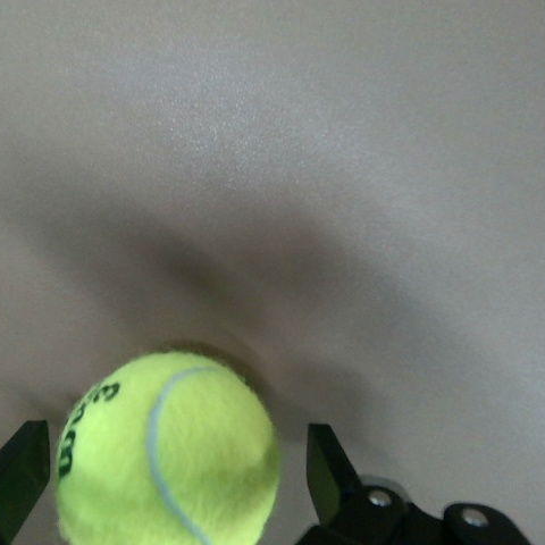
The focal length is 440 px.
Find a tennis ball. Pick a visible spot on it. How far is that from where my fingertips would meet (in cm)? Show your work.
Where the fingertips would meet: pixel (182, 434), depth ≈ 16.4 cm
Tennis ball: pixel (169, 451), depth ≈ 11.9 cm
Ahead = object depth - fingertip depth = 11.9 - 16.4 = -4.5 cm
Right of the fingertips ≈ -0.1 cm
Down from the fingertips ≈ -1.2 cm
Distance = √(ahead² + right² + down²) = √((-4.5)² + (-0.1)² + (-1.2)²) = 4.7 cm
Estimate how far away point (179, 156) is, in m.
0.148
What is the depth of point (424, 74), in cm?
13.8
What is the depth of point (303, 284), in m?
0.153
